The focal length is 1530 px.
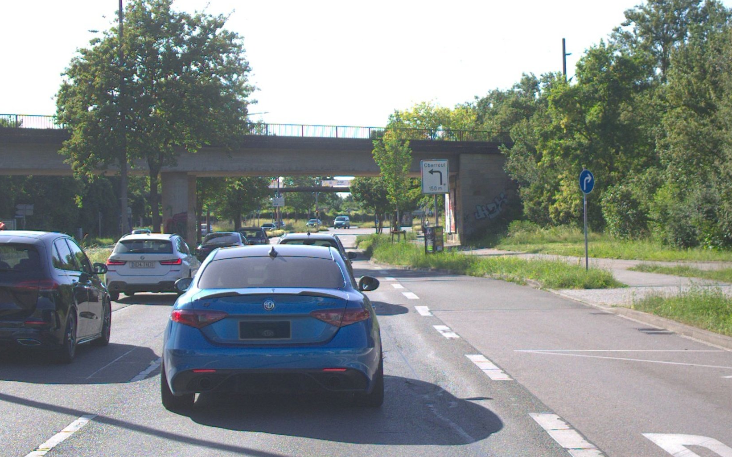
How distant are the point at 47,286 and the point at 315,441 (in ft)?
19.5

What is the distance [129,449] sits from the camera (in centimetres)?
1099

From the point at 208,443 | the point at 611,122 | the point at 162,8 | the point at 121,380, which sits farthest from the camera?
the point at 611,122

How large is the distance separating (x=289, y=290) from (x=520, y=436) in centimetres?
216

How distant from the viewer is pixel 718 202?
49.3 m

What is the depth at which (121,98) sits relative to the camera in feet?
198

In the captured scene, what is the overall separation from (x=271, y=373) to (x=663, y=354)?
9.07 meters

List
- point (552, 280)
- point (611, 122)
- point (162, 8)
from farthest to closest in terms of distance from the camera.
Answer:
point (611, 122)
point (162, 8)
point (552, 280)

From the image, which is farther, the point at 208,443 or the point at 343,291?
the point at 343,291

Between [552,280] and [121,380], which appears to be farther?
[552,280]

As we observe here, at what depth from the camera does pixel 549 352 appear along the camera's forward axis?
1989 cm

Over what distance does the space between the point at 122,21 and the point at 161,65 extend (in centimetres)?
402

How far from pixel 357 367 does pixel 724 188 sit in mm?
40898

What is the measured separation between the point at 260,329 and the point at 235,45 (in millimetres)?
51730

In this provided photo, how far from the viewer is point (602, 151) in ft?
260

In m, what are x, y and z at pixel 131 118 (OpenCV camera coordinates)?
(-9.16, -4.28, 59.54)

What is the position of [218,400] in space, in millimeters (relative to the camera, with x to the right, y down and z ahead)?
(-1161, 1344, 11996)

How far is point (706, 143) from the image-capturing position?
51740 mm

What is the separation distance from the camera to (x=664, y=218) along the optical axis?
52.7 meters

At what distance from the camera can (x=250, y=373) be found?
463 inches

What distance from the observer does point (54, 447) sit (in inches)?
432

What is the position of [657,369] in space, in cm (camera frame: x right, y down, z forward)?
(333, 160, 1747)

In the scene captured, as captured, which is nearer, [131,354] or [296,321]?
[296,321]
